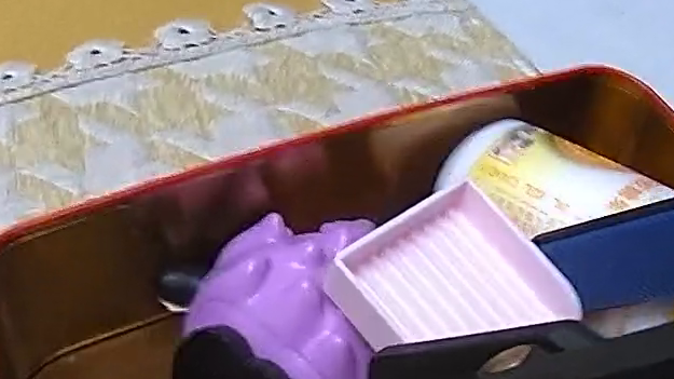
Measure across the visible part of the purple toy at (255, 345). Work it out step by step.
Real size: about 4.0 cm
Edge pixels: (177, 351), (362, 339)
Apparent size = sqrt((362 - 177)^2 + (351 - 339)^2) = 185 px
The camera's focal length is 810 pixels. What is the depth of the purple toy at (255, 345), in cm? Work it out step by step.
Distance from the camera = focal length * real size / apparent size = 810 * 4.0 / 185 = 17.5 cm
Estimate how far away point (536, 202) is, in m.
0.184
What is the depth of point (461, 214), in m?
0.174
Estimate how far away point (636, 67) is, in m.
0.317
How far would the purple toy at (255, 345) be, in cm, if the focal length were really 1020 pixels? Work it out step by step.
Distance from the camera = focal length * real size / apparent size = 1020 * 4.0 / 185 = 22.1 cm
